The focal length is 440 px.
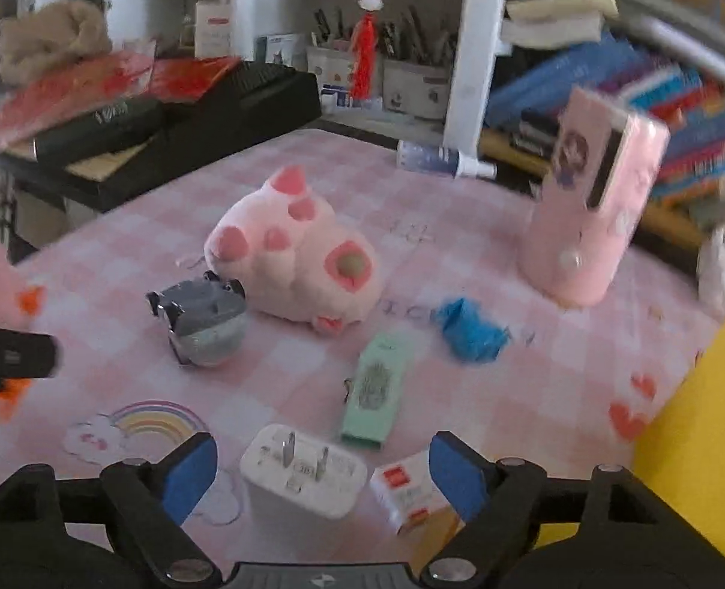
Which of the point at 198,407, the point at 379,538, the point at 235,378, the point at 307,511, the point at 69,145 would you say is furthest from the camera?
the point at 69,145

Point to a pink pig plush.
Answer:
(294, 260)

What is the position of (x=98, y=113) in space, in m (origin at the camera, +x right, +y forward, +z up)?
(-0.318, 0.455, 0.234)

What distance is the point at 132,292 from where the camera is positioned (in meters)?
0.292

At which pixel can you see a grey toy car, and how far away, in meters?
[204,320], 0.213 meters

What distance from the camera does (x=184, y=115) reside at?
49.2 cm

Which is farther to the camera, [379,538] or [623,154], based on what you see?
[623,154]

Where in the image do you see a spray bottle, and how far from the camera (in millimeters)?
(436, 158), 505 millimeters

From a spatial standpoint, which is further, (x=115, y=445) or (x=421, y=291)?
(x=421, y=291)

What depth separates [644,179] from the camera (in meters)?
0.281

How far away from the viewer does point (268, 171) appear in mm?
476

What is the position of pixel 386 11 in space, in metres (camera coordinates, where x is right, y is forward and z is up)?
(0.058, 0.724, 0.535)

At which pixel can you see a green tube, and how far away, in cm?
[376,389], 23.0 cm

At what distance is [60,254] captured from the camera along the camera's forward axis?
0.319m

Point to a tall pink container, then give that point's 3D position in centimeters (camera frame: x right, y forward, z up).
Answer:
(592, 194), at (16.9, 29.3, 7.5)

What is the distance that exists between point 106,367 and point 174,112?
380 millimetres

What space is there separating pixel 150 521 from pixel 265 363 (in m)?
0.198

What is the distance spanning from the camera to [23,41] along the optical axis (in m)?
0.690

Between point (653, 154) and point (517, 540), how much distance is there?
31.4 cm

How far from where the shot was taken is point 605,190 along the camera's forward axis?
28.6 centimetres

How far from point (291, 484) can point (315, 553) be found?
0.053 meters

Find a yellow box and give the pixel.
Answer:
[721, 440]

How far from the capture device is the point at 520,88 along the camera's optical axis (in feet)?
1.751
